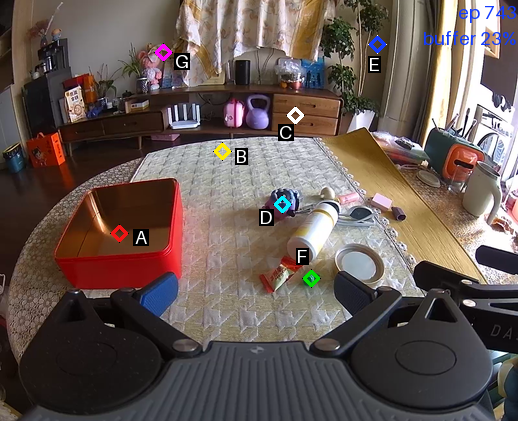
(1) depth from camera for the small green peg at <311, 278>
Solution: 302 mm
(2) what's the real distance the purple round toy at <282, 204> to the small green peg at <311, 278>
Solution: 136 mm
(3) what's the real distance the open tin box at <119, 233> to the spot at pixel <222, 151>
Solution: 360 mm
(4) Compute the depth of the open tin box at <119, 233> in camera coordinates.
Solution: 383 mm
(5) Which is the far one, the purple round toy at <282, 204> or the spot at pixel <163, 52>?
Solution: the spot at pixel <163, 52>
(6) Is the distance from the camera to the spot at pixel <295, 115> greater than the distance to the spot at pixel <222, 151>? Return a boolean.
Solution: true
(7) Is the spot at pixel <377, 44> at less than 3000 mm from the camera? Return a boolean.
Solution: true
